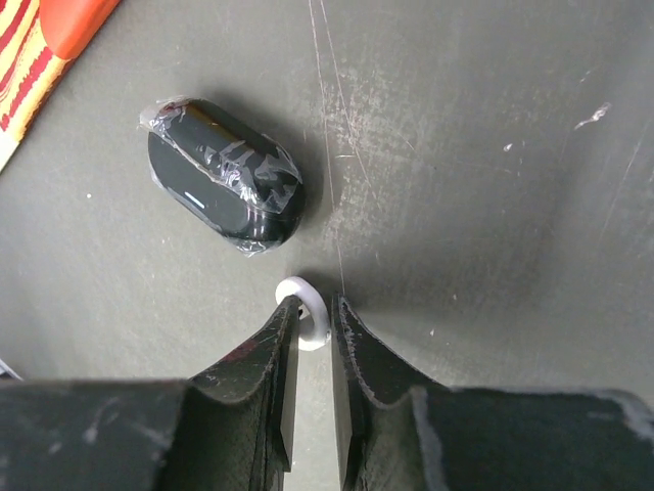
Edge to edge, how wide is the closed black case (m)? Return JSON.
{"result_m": 0.037}

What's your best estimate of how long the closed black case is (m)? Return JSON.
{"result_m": 0.066}

